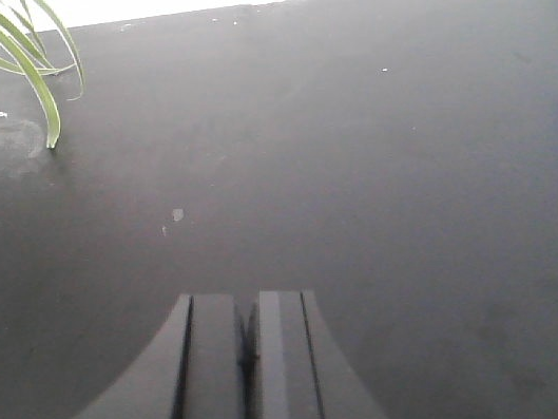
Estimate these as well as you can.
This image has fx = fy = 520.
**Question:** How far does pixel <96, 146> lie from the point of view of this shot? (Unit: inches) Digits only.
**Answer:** 18

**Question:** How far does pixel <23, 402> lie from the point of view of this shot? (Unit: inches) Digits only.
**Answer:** 10

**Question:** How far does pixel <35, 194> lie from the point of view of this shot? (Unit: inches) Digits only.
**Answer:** 16

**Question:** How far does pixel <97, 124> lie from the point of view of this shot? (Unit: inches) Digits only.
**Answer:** 20

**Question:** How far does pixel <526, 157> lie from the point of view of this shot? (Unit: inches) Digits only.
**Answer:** 15

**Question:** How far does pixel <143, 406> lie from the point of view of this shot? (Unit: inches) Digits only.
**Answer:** 3

